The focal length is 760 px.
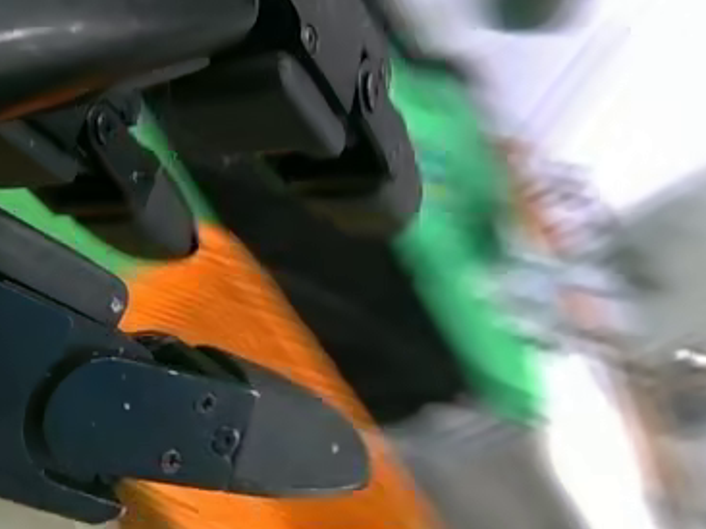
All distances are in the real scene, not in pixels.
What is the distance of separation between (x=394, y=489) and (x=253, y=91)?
503 mm

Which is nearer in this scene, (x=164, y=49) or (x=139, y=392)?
(x=164, y=49)

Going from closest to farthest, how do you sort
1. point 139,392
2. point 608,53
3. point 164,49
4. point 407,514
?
1. point 164,49
2. point 139,392
3. point 407,514
4. point 608,53

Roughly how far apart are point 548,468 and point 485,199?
0.429 metres

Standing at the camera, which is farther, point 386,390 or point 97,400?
point 386,390

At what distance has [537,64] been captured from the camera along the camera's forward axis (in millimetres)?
2002

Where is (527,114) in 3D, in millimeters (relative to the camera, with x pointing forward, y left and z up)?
(2079, -463, 401)

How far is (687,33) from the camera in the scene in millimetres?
1945

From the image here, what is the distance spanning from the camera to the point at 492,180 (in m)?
1.366

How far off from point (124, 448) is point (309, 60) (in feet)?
0.169

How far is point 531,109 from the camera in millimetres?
2071

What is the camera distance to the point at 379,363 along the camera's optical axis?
104.9 cm

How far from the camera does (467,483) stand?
1.197m

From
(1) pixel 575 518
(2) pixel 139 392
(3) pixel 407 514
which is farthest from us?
(1) pixel 575 518

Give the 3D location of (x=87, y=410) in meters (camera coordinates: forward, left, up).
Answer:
(0.081, 0.029, -0.016)

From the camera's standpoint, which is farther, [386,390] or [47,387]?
[386,390]

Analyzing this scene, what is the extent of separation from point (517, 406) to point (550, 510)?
0.256 m

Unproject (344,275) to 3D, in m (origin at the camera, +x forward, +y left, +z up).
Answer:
(0.966, 0.013, -0.013)

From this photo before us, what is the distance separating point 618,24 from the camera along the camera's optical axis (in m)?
1.938

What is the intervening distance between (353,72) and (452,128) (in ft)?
4.352

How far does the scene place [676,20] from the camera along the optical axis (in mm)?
1927

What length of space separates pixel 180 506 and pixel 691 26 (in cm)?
196.8

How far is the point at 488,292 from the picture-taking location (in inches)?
41.74
